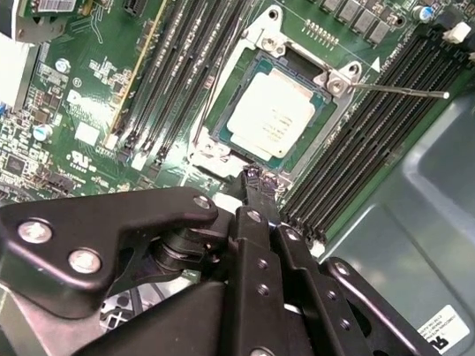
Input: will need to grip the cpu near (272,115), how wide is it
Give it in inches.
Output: Best guess: 1.6 in.
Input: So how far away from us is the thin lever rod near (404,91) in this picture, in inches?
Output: The camera is 6.2 in from the thin lever rod near (404,91).
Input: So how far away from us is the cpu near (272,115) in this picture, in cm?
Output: Depth: 20.7 cm.
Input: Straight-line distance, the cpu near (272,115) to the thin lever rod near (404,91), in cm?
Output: That's roughly 7.3 cm.
